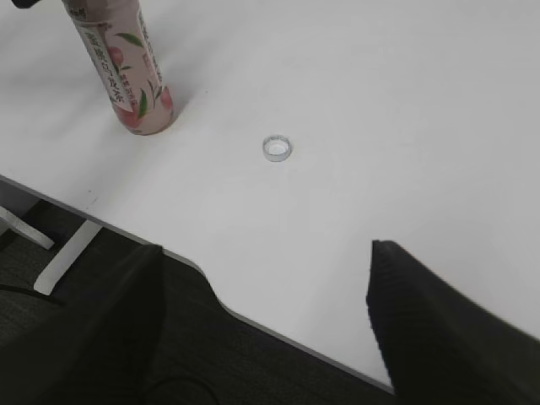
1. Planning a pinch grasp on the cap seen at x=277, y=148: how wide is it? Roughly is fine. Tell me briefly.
I'd say 3 cm.
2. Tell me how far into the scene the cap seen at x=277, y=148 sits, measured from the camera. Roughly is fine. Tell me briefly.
Estimated at 44 cm.
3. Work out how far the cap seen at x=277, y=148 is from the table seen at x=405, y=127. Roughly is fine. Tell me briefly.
Roughly 14 cm.
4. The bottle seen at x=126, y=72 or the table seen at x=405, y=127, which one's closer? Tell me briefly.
The bottle is closest.
